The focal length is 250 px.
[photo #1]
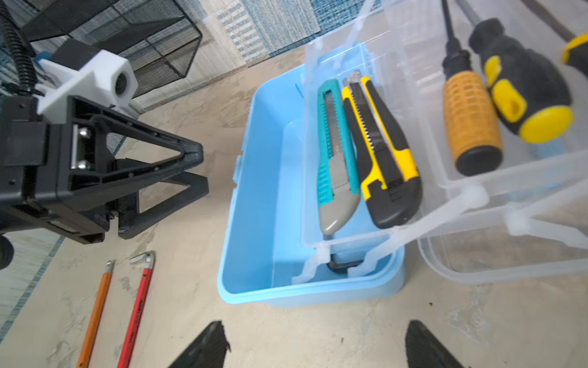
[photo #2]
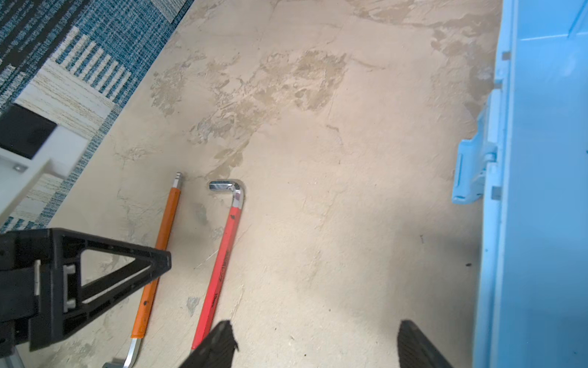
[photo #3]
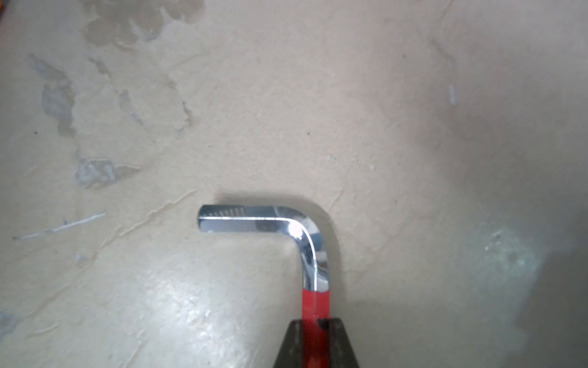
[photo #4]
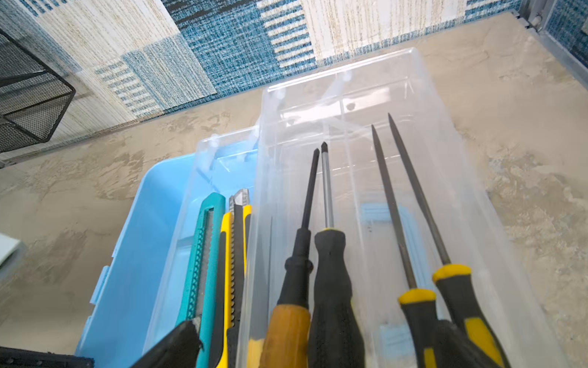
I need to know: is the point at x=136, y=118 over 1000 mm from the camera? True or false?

False

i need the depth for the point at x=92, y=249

Around 386 mm

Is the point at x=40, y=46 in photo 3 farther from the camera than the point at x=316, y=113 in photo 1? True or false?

False

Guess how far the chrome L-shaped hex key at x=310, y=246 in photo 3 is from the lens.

Around 95 mm

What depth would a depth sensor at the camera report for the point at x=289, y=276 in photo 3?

Around 103 mm

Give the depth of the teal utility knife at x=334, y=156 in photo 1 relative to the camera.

Around 198 mm

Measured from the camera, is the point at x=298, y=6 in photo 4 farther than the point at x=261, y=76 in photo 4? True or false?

False

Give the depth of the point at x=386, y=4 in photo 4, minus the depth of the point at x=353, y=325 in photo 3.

306 mm

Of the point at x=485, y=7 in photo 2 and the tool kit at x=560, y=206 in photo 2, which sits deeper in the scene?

The point at x=485, y=7 in photo 2

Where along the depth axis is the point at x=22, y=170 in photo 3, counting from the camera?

Around 121 mm

